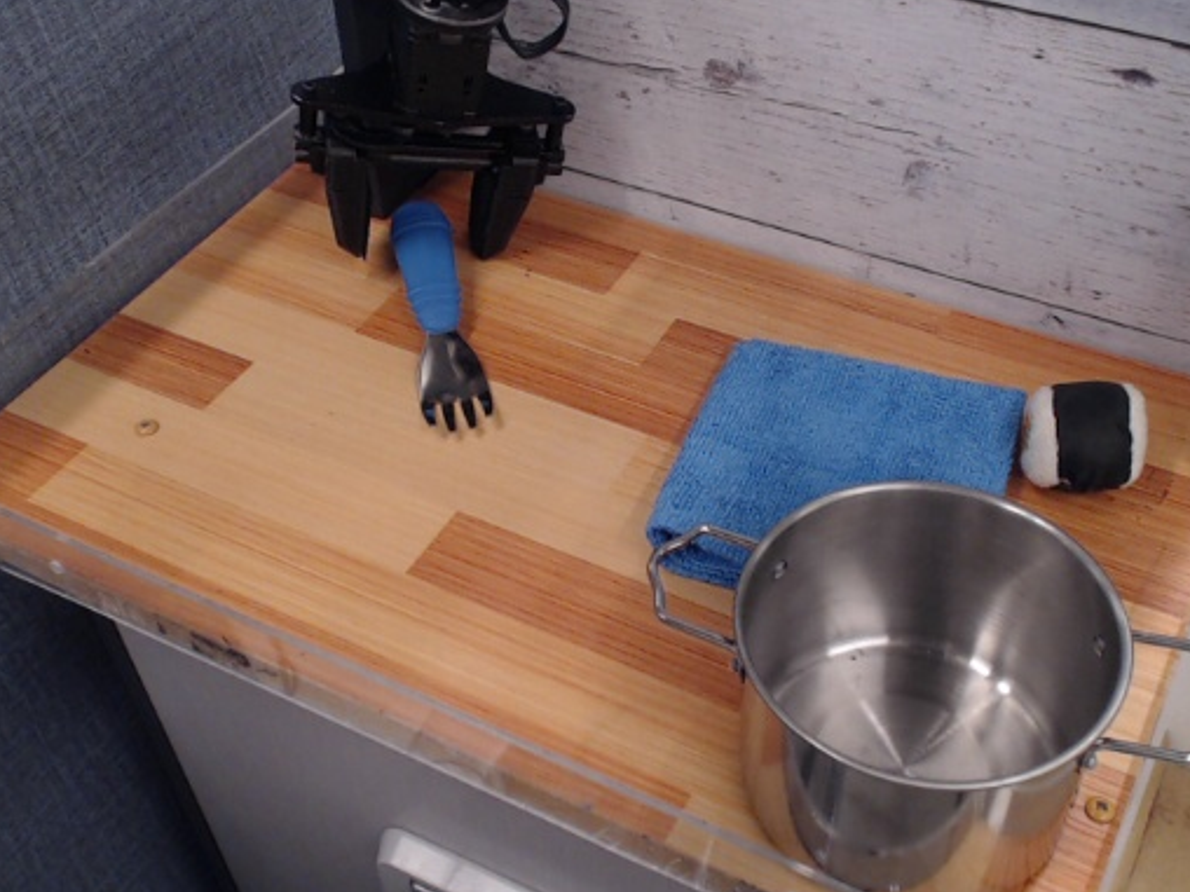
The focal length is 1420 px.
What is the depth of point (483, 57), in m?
0.504
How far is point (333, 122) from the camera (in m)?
0.521
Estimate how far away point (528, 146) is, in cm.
54.2
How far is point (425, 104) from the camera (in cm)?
51.4
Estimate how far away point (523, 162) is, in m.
0.540
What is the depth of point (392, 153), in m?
0.535
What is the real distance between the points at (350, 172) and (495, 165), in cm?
5.7
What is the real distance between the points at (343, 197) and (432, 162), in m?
0.036
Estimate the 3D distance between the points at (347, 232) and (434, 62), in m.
0.082
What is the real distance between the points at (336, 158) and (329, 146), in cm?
0.5
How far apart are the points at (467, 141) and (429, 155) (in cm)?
1.5
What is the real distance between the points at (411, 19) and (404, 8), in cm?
0.4
